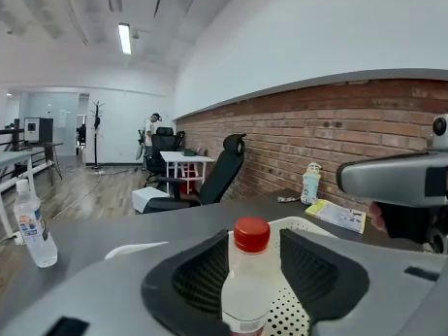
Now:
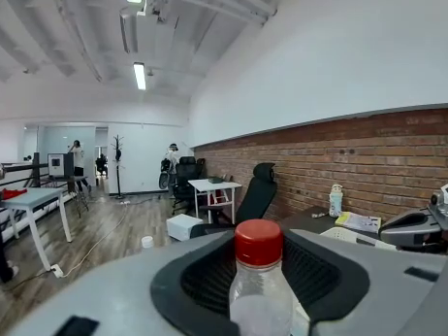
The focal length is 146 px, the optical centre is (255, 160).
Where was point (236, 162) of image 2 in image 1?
[212, 135]
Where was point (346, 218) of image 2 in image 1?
[321, 208]
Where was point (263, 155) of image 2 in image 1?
[238, 127]
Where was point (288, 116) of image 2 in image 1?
[267, 78]
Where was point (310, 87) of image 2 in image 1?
[296, 45]
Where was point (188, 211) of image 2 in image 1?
[160, 185]
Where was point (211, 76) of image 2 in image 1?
[200, 42]
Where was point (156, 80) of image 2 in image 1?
[143, 44]
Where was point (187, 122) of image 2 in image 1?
[172, 93]
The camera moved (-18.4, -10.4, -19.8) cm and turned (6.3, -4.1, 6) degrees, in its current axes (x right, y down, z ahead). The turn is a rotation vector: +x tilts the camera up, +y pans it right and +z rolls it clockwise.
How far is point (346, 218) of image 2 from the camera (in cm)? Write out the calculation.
Match in image 1: (321, 208)
Lens distortion: too large to triangulate
Estimated depth: about 82.1 cm
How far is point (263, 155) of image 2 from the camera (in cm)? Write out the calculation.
Match in image 1: (238, 127)
Lens distortion: small
Corrected for the turn = (238, 127) rotated by (-6.3, 4.1, -6) degrees = (246, 145)
Disparity in x = 246 - 263 = -17 px
Pixels from centre = 246 - 255 = -9 px
Depth = (focal length * move right - pixels from centre * move ahead) / disparity = (146 * (-18.4) - (-9) * (-19.8)) / (-17) = (-2686.4 - 178.2) / (-17) = -2864.6 / (-17) = 168.5 cm
